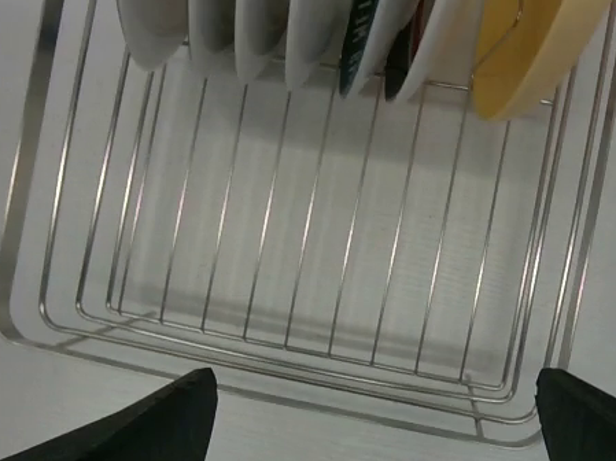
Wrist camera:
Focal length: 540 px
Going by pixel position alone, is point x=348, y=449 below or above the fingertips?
Below
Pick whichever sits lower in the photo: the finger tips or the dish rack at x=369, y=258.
The finger tips
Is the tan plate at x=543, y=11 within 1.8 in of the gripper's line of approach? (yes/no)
No
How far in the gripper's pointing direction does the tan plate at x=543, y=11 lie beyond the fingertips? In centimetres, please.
Around 16.4 cm
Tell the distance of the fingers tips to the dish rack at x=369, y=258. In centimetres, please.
Around 23.9 cm
